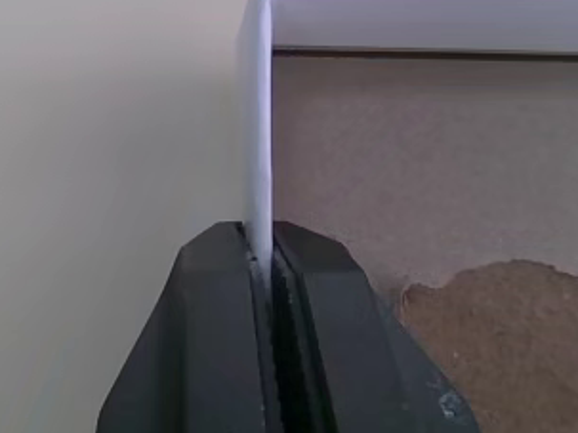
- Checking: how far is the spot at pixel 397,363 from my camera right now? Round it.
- It's roughly 7 centimeters from the lens.
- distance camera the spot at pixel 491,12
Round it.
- I'd say 10 centimeters.
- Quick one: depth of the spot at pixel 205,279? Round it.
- Approximately 7 centimeters.
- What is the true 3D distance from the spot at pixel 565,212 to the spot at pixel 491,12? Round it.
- I get 3 centimeters.
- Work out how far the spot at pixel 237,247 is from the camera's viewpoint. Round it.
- Close to 8 centimeters.
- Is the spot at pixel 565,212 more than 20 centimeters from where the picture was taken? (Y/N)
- N
